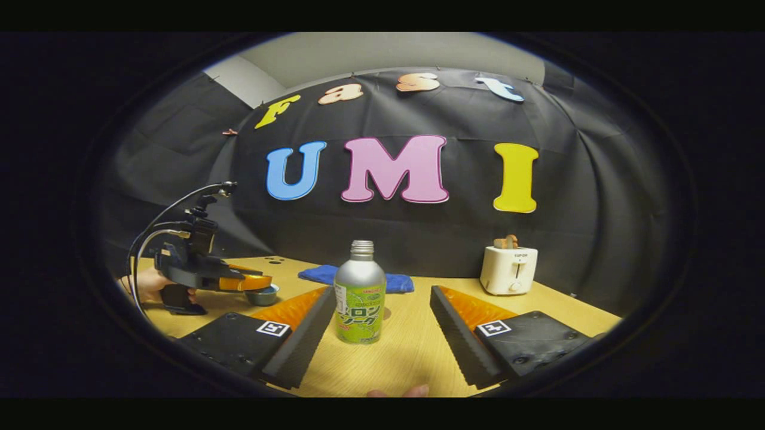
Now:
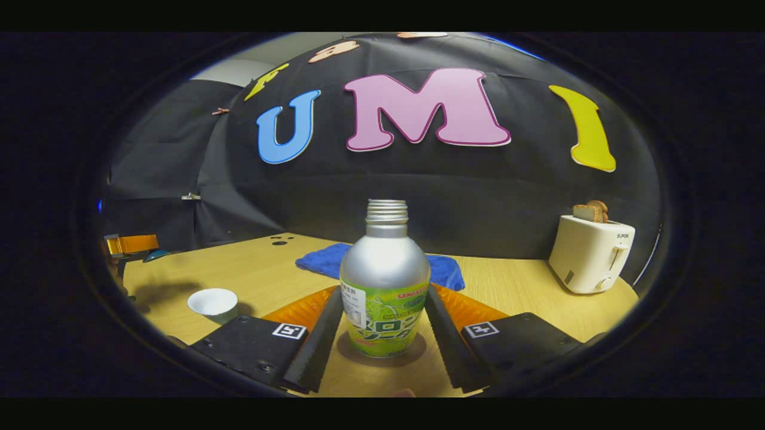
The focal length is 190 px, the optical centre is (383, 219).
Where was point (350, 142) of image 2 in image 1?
[344, 194]
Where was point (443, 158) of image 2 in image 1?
[403, 210]
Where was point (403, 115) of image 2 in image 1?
[382, 178]
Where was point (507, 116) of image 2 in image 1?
[451, 178]
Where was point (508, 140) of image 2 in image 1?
[446, 198]
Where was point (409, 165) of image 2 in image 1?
[380, 213]
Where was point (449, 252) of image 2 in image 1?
[405, 272]
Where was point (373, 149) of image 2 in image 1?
[358, 201]
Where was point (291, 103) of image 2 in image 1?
[301, 148]
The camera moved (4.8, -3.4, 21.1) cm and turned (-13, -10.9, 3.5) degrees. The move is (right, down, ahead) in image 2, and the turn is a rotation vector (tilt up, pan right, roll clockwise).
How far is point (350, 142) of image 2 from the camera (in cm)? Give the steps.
Same point in image 1: (344, 194)
Lens distortion: too large to triangulate
Depth by eye ≈ 42.6 cm
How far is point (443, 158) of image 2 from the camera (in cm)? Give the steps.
Same point in image 1: (403, 210)
Lens distortion: too large to triangulate
Depth by eye ≈ 37.2 cm
